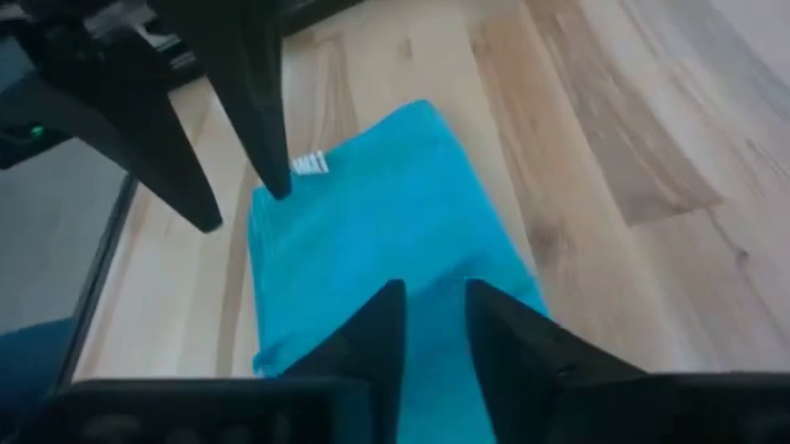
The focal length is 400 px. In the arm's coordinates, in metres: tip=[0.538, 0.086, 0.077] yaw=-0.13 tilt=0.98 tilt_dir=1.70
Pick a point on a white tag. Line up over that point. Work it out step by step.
White tag: at (309, 165)
Spot straight below the gripper: (491, 364)
Gap right in the image ~ -0.110 m
Gap up in the image ~ 0.144 m
Image right, in the arm's axes = (cos(yaw), sin(yaw)) = (cos(-0.13), sin(-0.13)) = (0.992, -0.130)
Image up, in the arm's axes = (-sin(yaw), cos(yaw)) = (0.130, 0.992)
Move = gap right * image right + gap up * image up = -0.110 * (0.992, -0.130) + 0.144 * (0.130, 0.992) = (-0.090, 0.157) m
Goal = tip + move = (0.538, 0.086) + (-0.090, 0.157) = (0.448, 0.243) m
Length of the move = sqrt((-0.090)**2 + 0.157**2) = 0.181 m
Already lined up (within 0.02 m)? 0.181 >= 0.02, so no
